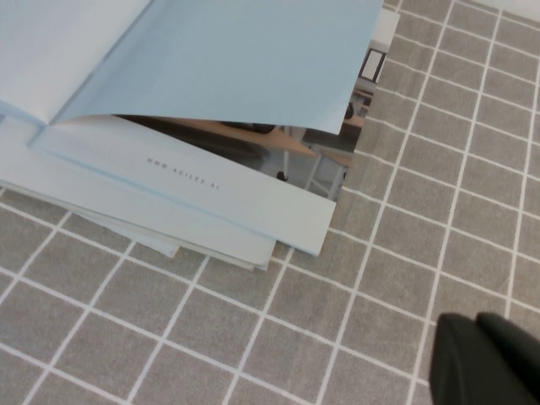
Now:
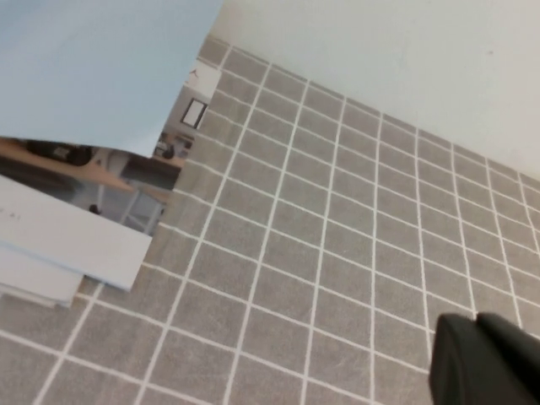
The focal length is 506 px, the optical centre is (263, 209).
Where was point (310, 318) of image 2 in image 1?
[507, 289]
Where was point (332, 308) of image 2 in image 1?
[532, 278]
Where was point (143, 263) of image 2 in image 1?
[328, 229]
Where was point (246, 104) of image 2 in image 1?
[429, 47]
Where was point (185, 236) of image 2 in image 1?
[368, 200]
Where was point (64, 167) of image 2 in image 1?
[252, 136]
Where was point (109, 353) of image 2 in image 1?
[303, 315]
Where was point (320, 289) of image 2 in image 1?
[518, 257]
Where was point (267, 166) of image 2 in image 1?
[454, 117]
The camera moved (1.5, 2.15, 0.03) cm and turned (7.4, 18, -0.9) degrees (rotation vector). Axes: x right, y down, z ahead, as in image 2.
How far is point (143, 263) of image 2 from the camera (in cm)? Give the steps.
Same point in image 1: (328, 229)
Lens distortion: small
Without the rotation = (328, 229) rotated by (-7.4, -18, 0.9) degrees = (166, 296)
Shift in y = 296 - 263 = 33 px
Pixels from centre = 296 - 209 = 87 px
Depth = (focal length * move down - pixels from centre * move ahead) / shift = (506 * 2.15 - 87 * 0.03) / 33 = (1087.9 - 2.61) / 33 = 1085.29 / 33 = 32.9 cm
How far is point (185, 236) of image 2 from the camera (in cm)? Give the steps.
Same point in image 1: (368, 200)
Lens distortion: small
Without the rotation = (368, 200) rotated by (-7.4, -18, 0.9) degrees = (207, 266)
Shift in y = 266 - 236 = 30 px
Pixels from centre = 266 - 209 = 57 px
Depth = (focal length * move down - pixels from centre * move ahead) / shift = (506 * 2.15 - 57 * 0.03) / 30 = (1087.9 - 1.71) / 30 = 1086.19 / 30 = 36.2 cm
